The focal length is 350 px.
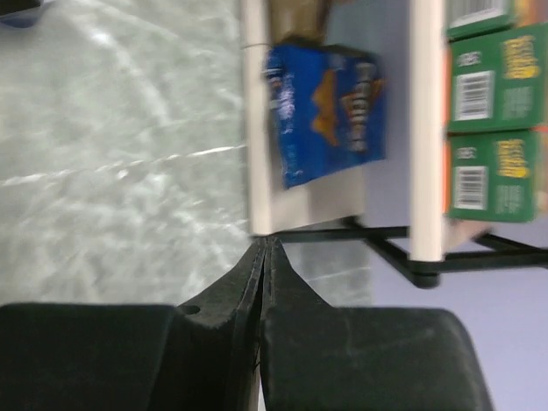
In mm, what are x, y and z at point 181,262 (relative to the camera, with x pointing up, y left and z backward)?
(-61, 99, -374)

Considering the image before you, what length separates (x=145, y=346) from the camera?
0.105 feet

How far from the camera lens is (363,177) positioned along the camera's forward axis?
0.590 metres

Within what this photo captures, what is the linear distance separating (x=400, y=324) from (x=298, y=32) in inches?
17.16

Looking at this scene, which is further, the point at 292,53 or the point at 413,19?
the point at 292,53

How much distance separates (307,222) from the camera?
48.5 centimetres

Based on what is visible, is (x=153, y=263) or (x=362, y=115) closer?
(x=153, y=263)

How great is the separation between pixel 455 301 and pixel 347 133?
0.351 m

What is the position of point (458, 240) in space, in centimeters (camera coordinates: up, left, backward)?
(-3.4, -17.9, -33.1)

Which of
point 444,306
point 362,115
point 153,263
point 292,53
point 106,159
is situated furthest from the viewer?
point 444,306

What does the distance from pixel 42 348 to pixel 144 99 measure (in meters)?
0.340

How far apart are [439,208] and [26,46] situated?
353 mm

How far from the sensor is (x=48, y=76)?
27.5cm

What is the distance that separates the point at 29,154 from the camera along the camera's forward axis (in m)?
0.269

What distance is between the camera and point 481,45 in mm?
256

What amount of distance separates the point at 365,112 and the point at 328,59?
0.390 ft

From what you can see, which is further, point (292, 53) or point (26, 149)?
point (292, 53)

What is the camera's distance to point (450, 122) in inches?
10.90

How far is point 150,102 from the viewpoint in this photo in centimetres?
33.8

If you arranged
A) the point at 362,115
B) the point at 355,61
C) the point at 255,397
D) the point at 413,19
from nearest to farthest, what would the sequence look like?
1. the point at 255,397
2. the point at 413,19
3. the point at 355,61
4. the point at 362,115

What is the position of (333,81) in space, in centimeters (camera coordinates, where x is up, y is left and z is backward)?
(16.9, -8.1, -46.4)

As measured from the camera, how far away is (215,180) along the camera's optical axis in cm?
40.1

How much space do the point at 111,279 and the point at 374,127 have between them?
17.43 inches
